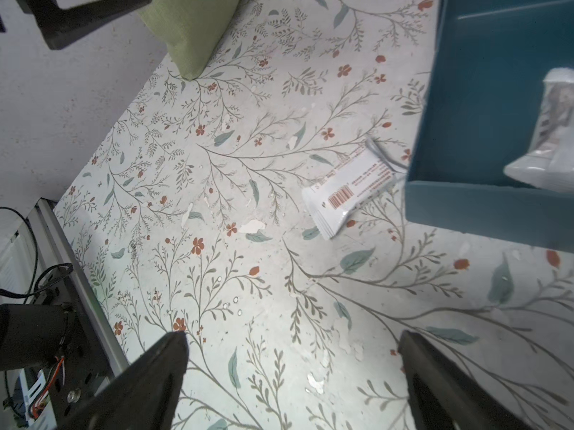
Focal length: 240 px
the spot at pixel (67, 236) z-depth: 402 mm
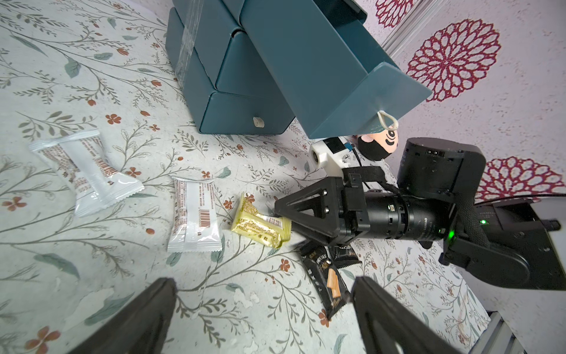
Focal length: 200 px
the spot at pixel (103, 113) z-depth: 240 mm
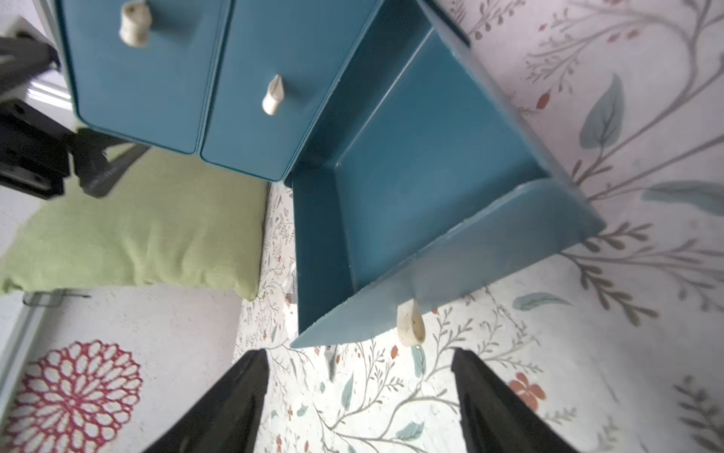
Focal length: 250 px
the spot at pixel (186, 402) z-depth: 603 mm
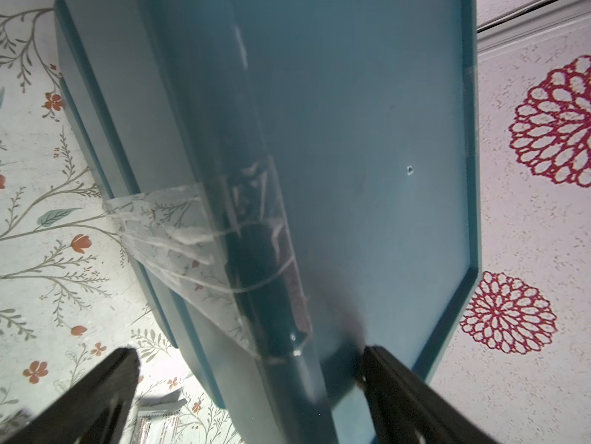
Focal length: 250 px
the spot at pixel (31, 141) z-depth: 165 mm
